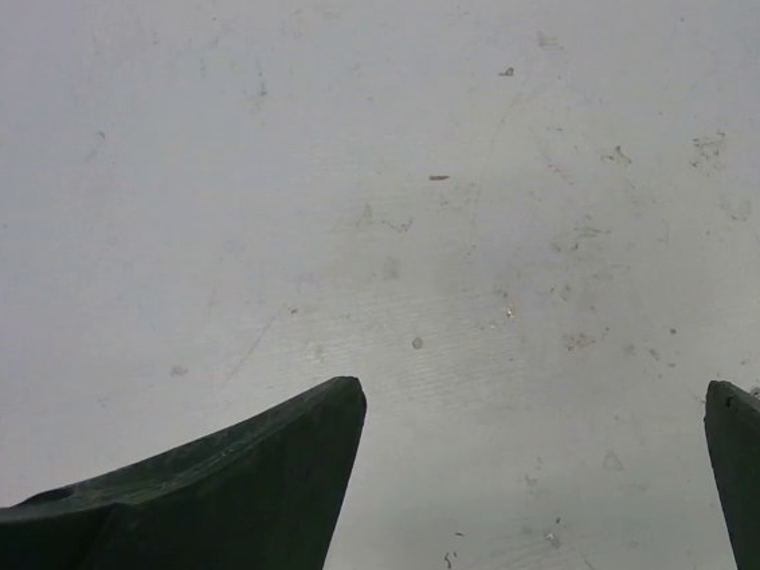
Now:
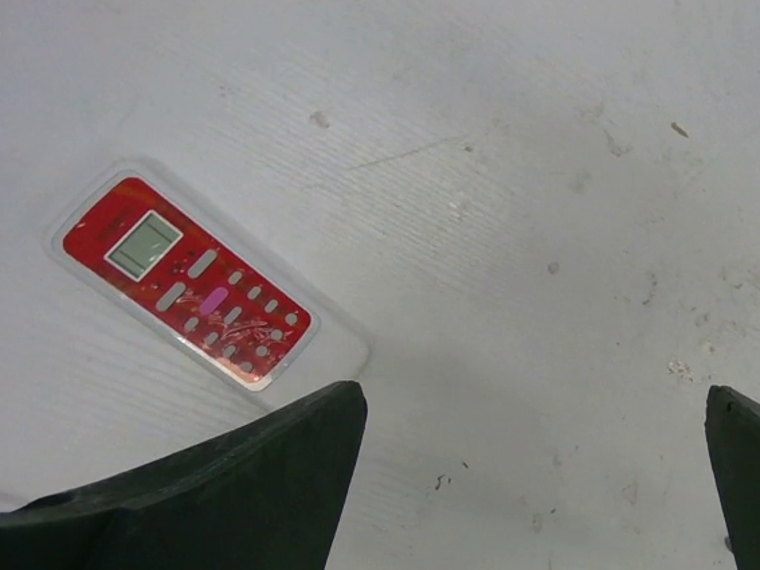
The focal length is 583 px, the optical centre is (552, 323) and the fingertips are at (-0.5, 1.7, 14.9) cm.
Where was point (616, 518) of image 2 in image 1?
[616, 489]
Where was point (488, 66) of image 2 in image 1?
[267, 247]
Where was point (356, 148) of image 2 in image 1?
[216, 370]
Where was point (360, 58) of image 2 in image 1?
[178, 310]
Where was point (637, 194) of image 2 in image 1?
[441, 244]
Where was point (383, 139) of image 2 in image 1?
[229, 350]
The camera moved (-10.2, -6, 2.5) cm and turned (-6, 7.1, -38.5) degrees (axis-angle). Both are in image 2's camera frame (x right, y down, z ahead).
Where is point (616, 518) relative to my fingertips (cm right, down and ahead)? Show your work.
Match in image 1: (616, 489)
Lens distortion: small
With the camera's turn undone = (616, 489) rotated by (6, -7.1, 38.5) degrees = (453, 410)
Disparity in x = 453 - 616 = -163 px
Pixels from centre = 453 - 552 = -99 px
Depth = (focal length * move right - pixels from centre * move ahead) / disparity = (583 * (-10.2) - (-99) * 2.5) / (-163) = (-5946.6 - (-247.5)) / (-163) = -5699.1 / (-163) = 35.0 cm
Right of the camera = (x - centre x) * depth / focal length = (616 - 552) * 35.0 / 583 = 3.8 cm
Down from the camera = (y - centre y) * depth / focal length = (518 - 323) * 35.0 / 583 = 11.7 cm
From the fingertips = (right, down, depth) - fingertips = (3.8, 11.7, 35.0) - (-0.5, 1.7, 14.9) = (4.3, 10.0, 20.1) cm
Between the fingers? no
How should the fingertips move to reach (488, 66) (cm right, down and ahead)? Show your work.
Match in image 1: (267, 247)
Lens distortion: small
With the camera's turn undone = (267, 247) rotated by (6, -7.1, 38.5) degrees = (309, -23)
Disparity in x = 309 - 488 = -179 px
Pixels from centre = 309 - 552 = -243 px
Depth = (focal length * move right - pixels from centre * move ahead) / disparity = (583 * (-10.2) - (-243) * 2.5) / (-179) = (-5946.6 - (-607.5)) / (-179) = -5339.1 / (-179) = 29.8 cm
Right of the camera = (x - centre x) * depth / focal length = (488 - 552) * 29.8 / 583 = -3.3 cm
Down from the camera = (y - centre y) * depth / focal length = (66 - 323) * 29.8 / 583 = -13.1 cm
From the fingertips = (right, down, depth) - fingertips = (-3.3, -13.1, 29.8) - (-0.5, 1.7, 14.9) = (-2.8, -14.8, 14.9) cm
Between the fingers? no
